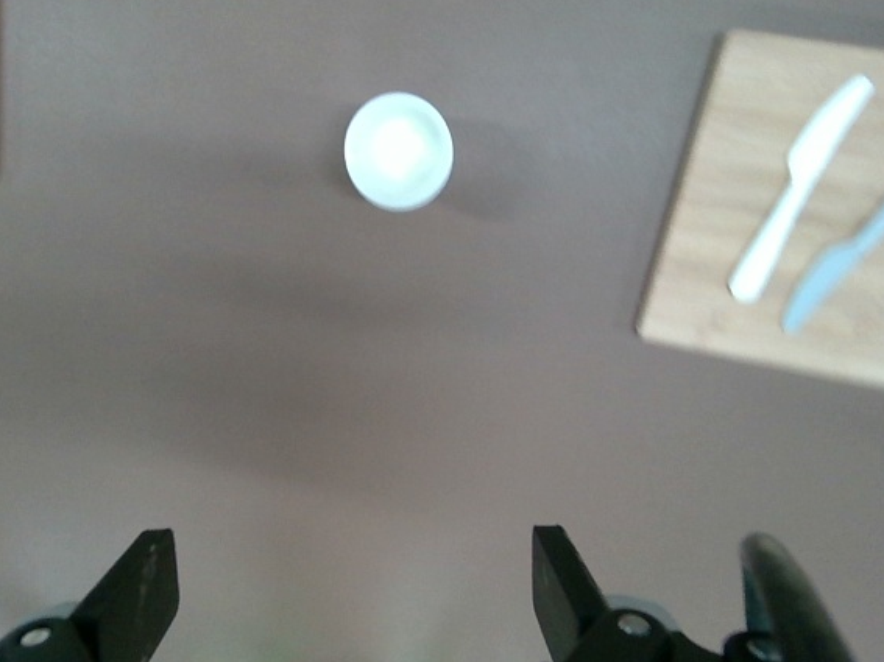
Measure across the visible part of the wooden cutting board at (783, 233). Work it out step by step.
Actual span: about 24.7 cm
Edges: (761, 363), (818, 41)
Span in pixels = sqrt((818 - 761)^2 + (363 - 41)^2) = 327 px
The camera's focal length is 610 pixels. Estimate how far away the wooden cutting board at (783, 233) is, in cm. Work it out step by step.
Depth = focal length * actual span / span in pixels = 610 * 24.7 / 327 = 46.1 cm
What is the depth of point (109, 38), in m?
0.499
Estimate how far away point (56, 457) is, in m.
0.624
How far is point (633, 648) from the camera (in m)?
0.097
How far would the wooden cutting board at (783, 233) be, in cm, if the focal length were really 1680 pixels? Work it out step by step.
Depth = focal length * actual span / span in pixels = 1680 * 24.7 / 327 = 126.9 cm
